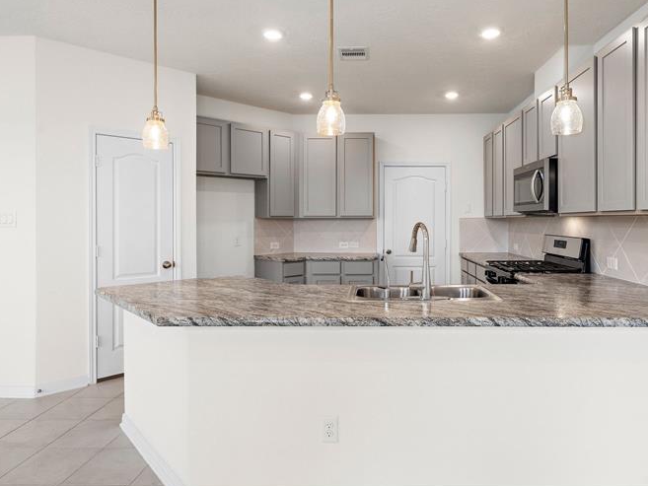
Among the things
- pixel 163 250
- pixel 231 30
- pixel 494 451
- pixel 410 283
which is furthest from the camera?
pixel 163 250

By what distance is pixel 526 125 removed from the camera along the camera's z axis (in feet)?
11.7

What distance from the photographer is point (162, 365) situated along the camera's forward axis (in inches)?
91.5

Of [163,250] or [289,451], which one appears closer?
[289,451]

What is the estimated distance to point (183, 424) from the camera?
213cm

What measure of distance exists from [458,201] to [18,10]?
14.1 feet

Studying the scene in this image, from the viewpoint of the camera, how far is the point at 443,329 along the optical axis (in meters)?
1.92

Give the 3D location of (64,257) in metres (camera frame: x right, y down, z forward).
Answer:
(-1.91, 0.10, 3.63)

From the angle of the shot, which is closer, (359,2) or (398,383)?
(398,383)

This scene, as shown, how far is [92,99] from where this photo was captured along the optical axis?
12.0 ft

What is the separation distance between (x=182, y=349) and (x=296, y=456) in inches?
26.8

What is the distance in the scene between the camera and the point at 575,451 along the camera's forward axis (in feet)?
6.16

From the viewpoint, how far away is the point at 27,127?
3.46m

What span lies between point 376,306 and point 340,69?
2.54m

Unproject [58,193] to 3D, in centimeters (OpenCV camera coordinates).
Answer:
(-194, -37, 358)

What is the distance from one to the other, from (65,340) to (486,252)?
4179 millimetres

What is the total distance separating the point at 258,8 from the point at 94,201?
6.56ft

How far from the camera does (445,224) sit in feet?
17.5

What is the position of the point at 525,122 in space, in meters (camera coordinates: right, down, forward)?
(1.68, -1.00, 3.58)

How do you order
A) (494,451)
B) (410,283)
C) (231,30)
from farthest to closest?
1. (231,30)
2. (410,283)
3. (494,451)

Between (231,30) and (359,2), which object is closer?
(359,2)

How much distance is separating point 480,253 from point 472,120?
1604mm

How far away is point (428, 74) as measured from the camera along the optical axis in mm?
3862
